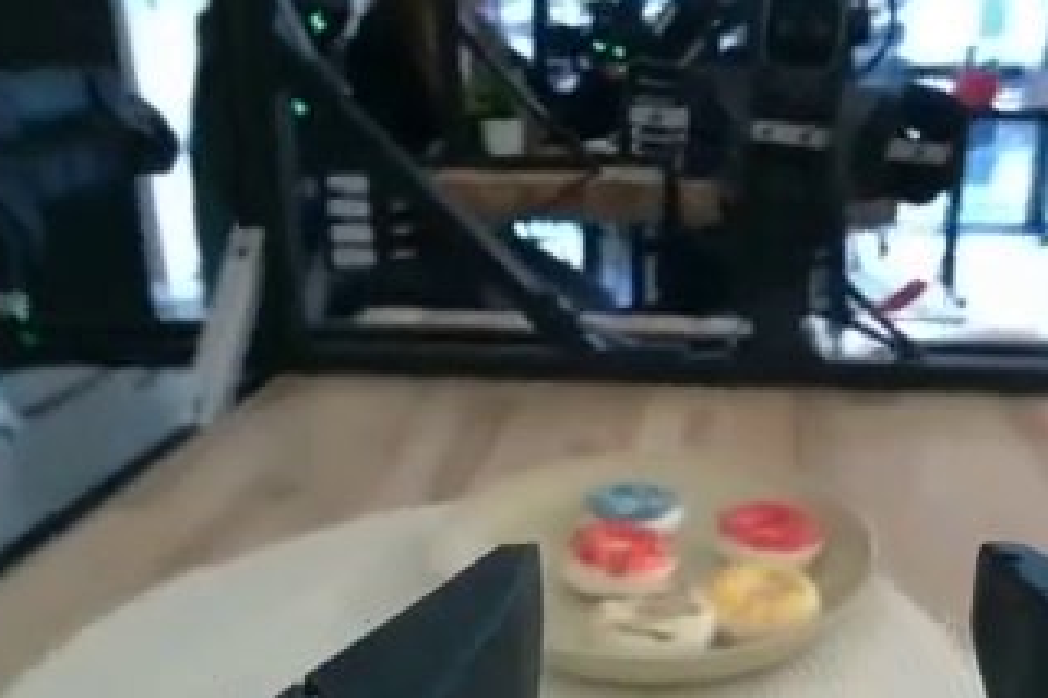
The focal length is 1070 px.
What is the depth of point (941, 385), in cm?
75.5
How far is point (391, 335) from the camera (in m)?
0.815
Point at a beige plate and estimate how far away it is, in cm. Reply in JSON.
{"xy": [522, 509], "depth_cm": 53.1}
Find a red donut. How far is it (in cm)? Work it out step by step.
Location: (767, 525)
Edges: (718, 527), (817, 527)
Size in the image = 817 - 718 = 99 px
True size ≈ 4.6 cm
Depth = focal length · true size / size in the image = 1070 · 4.6 / 99 = 49.7 cm
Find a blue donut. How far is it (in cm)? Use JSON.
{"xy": [623, 503], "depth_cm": 51.8}
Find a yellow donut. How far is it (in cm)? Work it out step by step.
Location: (767, 604)
Edges: (713, 611), (811, 583)
Size in the image = √((811 - 713)² + (611 - 583)²) = 102 px
True size ≈ 4.4 cm
Depth = focal length · true size / size in the image = 1070 · 4.4 / 102 = 46.2 cm
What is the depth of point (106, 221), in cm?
84.6
